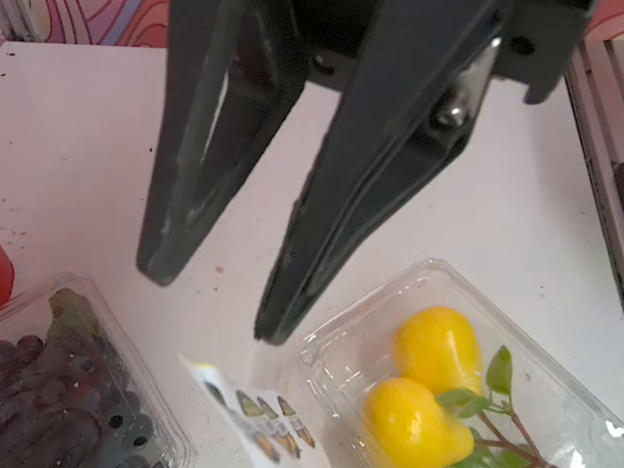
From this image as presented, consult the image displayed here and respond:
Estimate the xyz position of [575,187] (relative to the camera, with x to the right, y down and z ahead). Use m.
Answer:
(0.240, -0.040, 0.519)

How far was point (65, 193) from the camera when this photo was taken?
526 mm

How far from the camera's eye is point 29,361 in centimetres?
34.6

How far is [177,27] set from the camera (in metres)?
0.117

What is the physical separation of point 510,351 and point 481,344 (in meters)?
0.018

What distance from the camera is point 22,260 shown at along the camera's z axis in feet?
1.557

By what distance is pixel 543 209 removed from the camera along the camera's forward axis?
50.5cm

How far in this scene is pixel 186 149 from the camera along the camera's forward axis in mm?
116

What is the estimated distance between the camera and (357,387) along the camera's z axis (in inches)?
15.37

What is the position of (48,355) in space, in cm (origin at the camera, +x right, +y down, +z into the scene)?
(-17.3, 7.4, 34.2)

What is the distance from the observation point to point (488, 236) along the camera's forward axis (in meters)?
0.486

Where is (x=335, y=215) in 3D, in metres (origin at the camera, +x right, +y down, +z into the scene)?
(0.005, -0.004, 0.114)

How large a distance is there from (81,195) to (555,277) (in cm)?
43.8

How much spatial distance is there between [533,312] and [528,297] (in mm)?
13

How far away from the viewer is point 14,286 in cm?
45.6

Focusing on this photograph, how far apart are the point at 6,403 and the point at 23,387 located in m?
0.013
